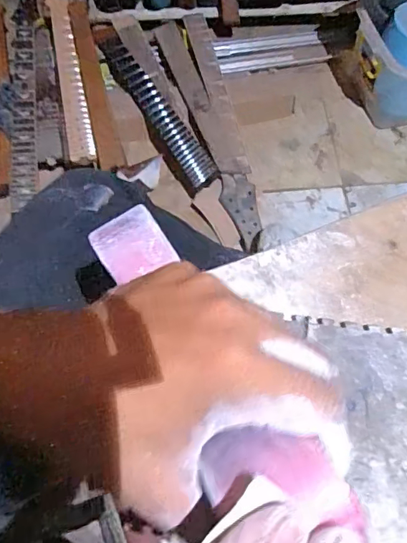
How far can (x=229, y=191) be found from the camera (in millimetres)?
1074

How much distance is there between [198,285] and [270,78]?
3.796 ft

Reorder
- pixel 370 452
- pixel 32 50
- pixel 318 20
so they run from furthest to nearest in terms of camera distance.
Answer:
1. pixel 318 20
2. pixel 32 50
3. pixel 370 452

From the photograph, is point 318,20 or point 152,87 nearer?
point 152,87

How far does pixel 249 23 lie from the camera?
51.99 inches

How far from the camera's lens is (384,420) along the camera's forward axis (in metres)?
0.56

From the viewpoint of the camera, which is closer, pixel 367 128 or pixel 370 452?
pixel 370 452

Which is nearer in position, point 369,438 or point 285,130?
point 369,438

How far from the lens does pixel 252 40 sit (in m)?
1.31

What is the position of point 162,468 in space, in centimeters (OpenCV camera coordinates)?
(-1.5, 7.3, 18.8)

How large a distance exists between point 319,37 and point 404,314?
1.05 meters

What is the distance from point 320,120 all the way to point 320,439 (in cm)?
117.8

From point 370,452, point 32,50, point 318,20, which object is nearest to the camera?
point 370,452

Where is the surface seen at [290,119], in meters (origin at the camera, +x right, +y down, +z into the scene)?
(0.232, -0.404, 1.226)

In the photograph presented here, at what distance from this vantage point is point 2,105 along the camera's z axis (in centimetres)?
113.2

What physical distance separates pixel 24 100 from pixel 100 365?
3.593 ft

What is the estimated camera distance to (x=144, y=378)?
18.1 centimetres

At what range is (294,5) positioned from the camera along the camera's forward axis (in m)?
1.27

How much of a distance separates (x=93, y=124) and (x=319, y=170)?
593 millimetres

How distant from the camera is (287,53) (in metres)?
1.30

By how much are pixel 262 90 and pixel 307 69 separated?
0.590 feet

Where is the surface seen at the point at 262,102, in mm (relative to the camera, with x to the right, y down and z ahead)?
(153, -439, 1196)

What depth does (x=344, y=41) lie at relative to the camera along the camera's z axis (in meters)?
1.33
